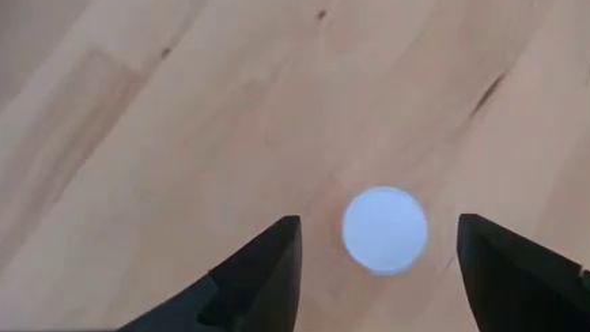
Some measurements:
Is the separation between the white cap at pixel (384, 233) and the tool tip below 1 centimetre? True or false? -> false
